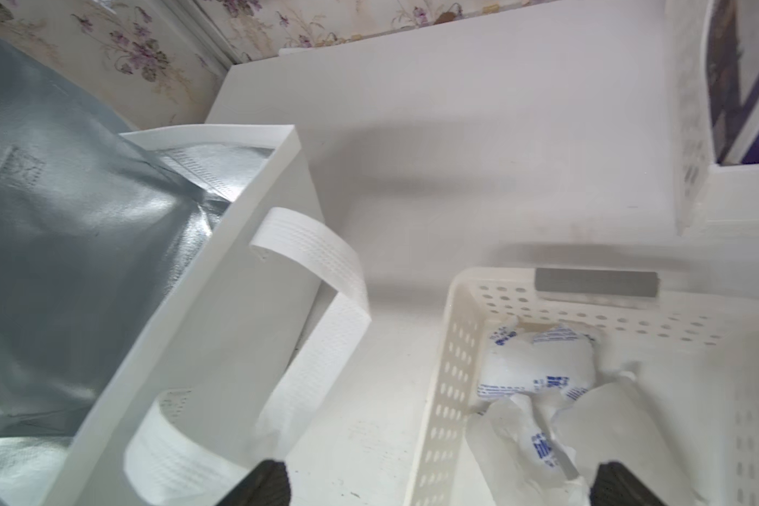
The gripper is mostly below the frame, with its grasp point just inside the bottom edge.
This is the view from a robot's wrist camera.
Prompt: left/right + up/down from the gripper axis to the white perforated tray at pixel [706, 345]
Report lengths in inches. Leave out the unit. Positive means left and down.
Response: [-8.1, 3.2]

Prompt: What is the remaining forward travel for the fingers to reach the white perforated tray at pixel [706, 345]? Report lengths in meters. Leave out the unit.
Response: 0.163

